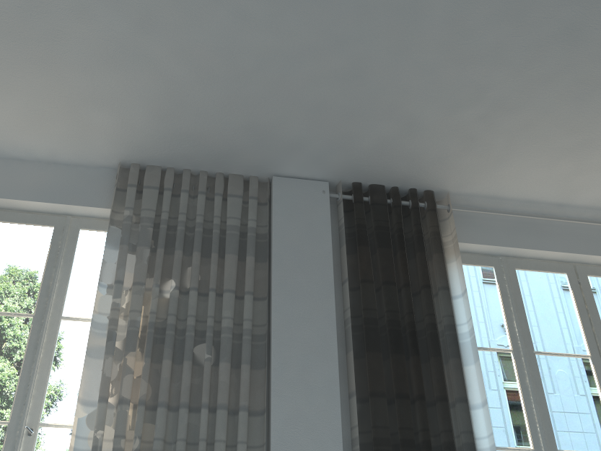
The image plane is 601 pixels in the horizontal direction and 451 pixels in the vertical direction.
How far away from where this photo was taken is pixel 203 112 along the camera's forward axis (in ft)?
12.1

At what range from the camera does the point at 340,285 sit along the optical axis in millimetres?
3969

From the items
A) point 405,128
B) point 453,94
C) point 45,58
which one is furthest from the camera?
point 405,128

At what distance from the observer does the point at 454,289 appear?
4.09 metres

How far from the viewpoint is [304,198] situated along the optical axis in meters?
4.13

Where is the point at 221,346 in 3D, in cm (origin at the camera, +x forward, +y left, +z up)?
(349, 44, -66)

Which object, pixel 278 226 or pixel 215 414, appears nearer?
pixel 215 414

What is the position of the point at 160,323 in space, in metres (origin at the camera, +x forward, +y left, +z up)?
(3.56, 0.79, -0.55)

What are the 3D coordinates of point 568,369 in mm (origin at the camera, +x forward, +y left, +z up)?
(4094, -1680, -900)

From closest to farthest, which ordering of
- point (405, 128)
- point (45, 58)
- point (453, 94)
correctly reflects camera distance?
point (45, 58) < point (453, 94) < point (405, 128)

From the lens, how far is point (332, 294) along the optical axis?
3.79 m

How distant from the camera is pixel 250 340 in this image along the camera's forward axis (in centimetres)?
354

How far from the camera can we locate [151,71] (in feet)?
11.2

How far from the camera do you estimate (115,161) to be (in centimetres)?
405

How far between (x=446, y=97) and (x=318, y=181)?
101 centimetres

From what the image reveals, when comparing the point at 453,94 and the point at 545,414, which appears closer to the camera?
the point at 453,94

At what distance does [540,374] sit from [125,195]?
2816 millimetres

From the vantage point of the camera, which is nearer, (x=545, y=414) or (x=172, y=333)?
(x=172, y=333)

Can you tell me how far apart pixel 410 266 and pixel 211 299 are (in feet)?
4.33

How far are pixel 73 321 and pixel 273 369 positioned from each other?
3.88 ft

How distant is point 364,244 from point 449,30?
138 cm

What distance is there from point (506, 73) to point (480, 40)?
304 mm

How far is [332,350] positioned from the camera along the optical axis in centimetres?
359
